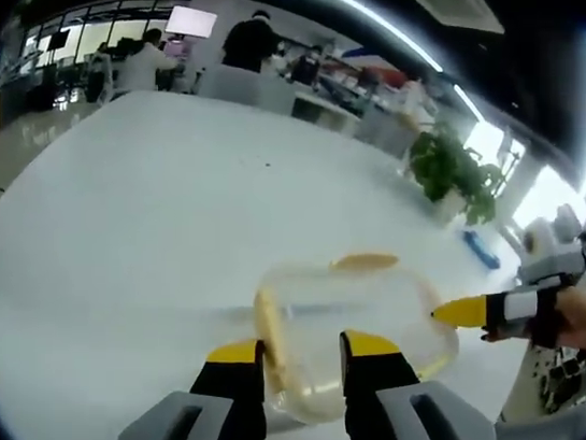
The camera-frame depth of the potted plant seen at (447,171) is 0.54 meters.
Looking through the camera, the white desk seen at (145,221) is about 0.23 meters away.
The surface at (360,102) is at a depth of 3.46 meters.
